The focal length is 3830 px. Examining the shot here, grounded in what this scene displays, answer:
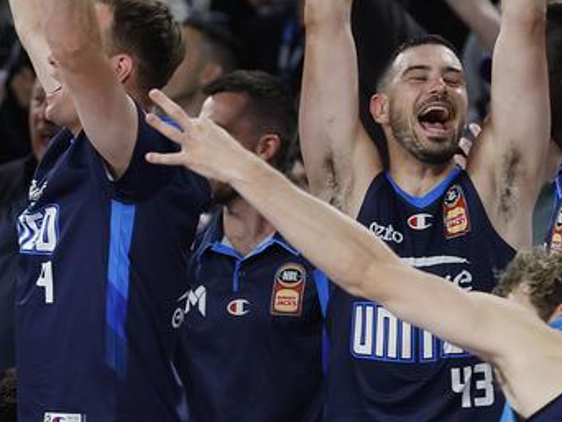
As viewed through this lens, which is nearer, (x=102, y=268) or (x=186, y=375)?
(x=102, y=268)

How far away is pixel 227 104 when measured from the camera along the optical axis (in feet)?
49.6

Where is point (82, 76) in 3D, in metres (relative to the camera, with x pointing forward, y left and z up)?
(10.84, 0.56, 0.38)

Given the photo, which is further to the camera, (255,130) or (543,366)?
(255,130)

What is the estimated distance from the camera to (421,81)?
1252cm

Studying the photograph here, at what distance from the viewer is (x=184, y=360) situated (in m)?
14.3

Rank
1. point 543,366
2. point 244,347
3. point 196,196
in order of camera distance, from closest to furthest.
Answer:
point 543,366, point 196,196, point 244,347

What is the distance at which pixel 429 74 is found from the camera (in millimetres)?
12539

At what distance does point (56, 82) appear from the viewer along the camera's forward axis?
12043mm

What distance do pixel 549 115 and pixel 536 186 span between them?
0.83 ft

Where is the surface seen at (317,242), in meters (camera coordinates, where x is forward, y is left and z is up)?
(9.80, -0.09, -0.08)

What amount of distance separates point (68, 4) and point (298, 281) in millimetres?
3333

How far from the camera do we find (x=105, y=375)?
1117cm

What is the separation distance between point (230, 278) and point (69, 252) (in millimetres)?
2937

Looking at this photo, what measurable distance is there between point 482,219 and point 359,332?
0.58 m

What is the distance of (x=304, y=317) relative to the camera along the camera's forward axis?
1396 cm

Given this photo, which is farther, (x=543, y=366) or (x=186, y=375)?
(x=186, y=375)

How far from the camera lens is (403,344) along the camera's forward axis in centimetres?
1182

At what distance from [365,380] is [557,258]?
155cm

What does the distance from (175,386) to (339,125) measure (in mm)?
1327

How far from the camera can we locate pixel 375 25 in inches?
619

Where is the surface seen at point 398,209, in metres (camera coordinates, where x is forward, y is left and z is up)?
(12.31, -0.38, 0.01)

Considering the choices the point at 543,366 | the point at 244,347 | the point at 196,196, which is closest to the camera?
the point at 543,366
